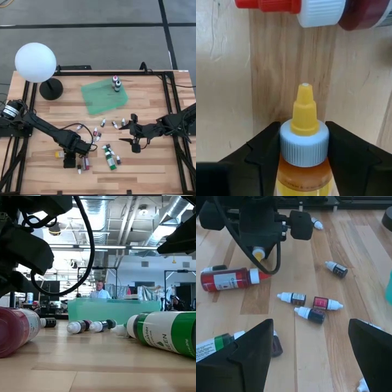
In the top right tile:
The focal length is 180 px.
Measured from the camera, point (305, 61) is ten centimetres away.
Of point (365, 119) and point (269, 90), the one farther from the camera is point (365, 119).
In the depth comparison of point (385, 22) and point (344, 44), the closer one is point (385, 22).
